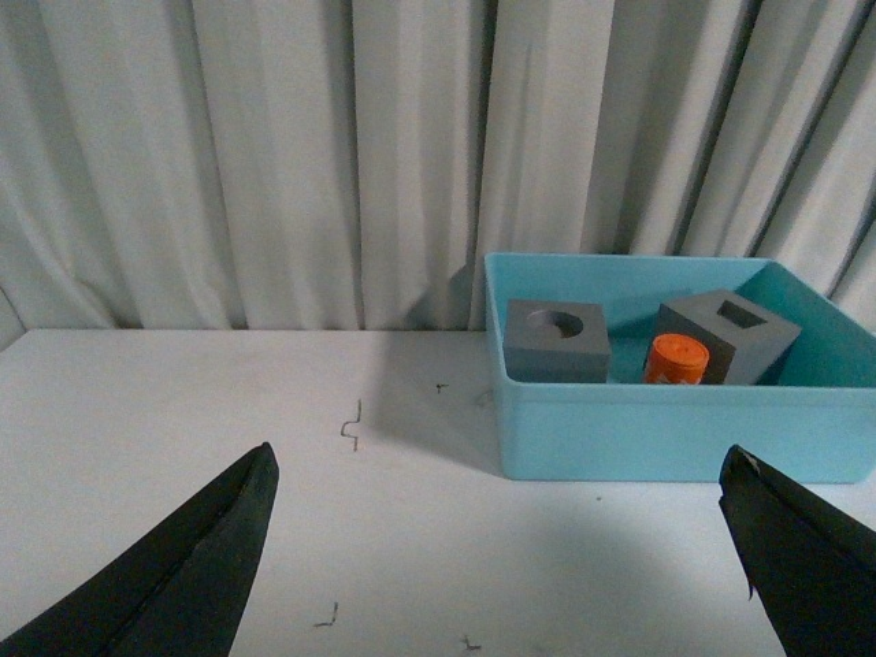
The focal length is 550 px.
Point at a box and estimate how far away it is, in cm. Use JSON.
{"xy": [643, 431], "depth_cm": 40.5}
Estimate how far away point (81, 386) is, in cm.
53.5
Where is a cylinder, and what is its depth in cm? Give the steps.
Location: (674, 359)
Endpoints: (648, 358), (709, 358)
Apparent size = 709 − 648 = 61 px
Physical size ≈ 4.8 cm
Distance = focal length × physical size / apparent size = 550 × 4.8 / 61 = 43.3 cm
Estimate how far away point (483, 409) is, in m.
0.520
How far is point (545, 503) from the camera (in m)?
0.427
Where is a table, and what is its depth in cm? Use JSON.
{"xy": [207, 412], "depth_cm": 50.9}
